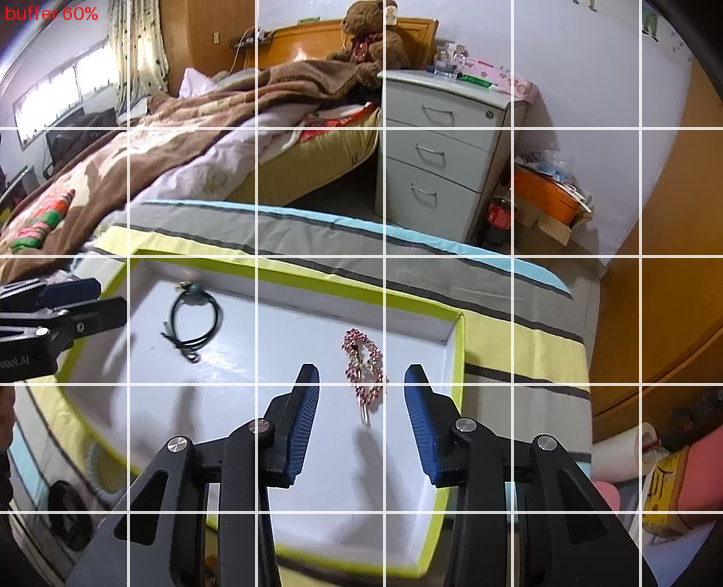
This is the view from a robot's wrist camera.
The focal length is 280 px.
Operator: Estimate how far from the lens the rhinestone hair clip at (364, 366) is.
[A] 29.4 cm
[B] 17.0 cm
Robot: B
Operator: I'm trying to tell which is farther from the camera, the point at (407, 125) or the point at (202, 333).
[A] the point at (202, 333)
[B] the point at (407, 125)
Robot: B
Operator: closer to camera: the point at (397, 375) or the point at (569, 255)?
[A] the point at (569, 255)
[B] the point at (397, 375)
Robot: B
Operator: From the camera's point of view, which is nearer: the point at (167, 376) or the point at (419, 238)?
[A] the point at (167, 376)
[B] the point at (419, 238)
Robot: A
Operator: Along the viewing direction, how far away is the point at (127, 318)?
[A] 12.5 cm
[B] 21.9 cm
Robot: A
